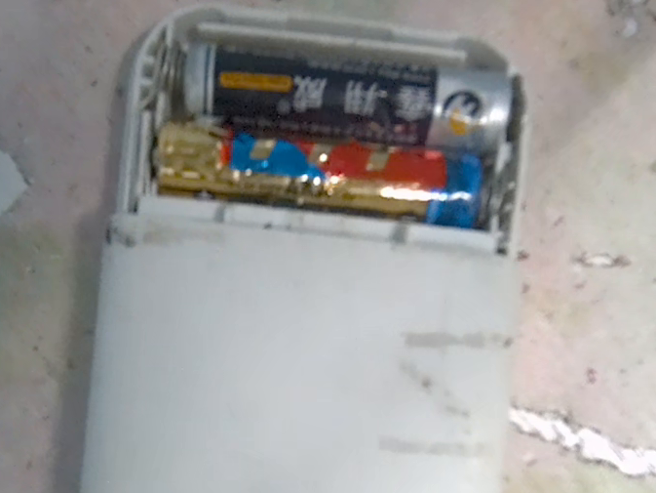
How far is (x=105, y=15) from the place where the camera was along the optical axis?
0.342 ft

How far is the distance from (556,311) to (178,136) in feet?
0.195

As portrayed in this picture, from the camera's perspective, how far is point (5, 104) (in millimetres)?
100

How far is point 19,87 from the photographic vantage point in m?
0.101

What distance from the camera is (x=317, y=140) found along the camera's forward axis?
0.090 meters

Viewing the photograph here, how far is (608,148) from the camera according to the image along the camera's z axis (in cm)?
10.8

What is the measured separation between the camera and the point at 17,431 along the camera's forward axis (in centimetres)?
9.0

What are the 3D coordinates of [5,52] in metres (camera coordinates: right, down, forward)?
(-0.049, -0.026, 0.102)

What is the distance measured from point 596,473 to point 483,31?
0.063m

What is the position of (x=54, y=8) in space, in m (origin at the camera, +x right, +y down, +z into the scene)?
(-0.042, -0.032, 0.104)

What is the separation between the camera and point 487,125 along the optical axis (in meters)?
0.092

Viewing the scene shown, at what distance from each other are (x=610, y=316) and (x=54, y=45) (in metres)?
0.091

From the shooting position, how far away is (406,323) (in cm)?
8.2
